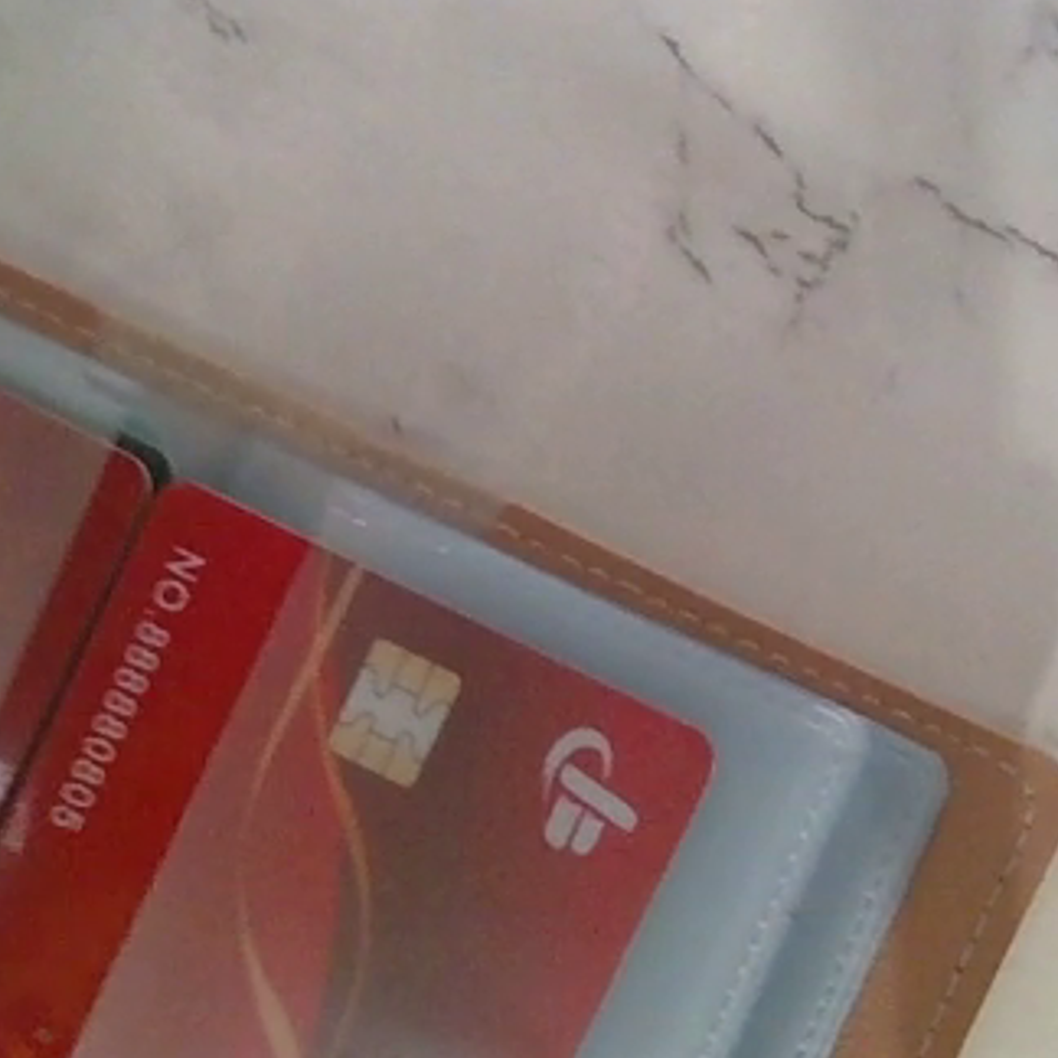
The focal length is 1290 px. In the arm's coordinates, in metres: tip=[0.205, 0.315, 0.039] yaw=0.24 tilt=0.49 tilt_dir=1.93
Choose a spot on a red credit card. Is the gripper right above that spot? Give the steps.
Red credit card: pixel (324, 1043)
Spot straight below the gripper: (595, 908)
Error right in the image ~ -0.023 m
Error up in the image ~ -0.012 m
Image right, in the arm's axes = (cos(yaw), sin(yaw)) = (cos(0.24), sin(0.24)) = (0.971, 0.238)
Image up, in the arm's axes = (-sin(yaw), cos(yaw)) = (-0.238, 0.971)
Move = error right * image right + error up * image up = -0.023 * (0.971, 0.238) + (-0.012) * (-0.238, 0.971) = (-0.019, -0.017) m
Target = tip + move = (0.205, 0.315) + (-0.019, -0.017) = (0.186, 0.298) m
Length of the move = sqrt((-0.019)**2 + (-0.017)**2) = 0.025 m
Lined up (within 0.02 m)? 0.025 >= 0.02, so no
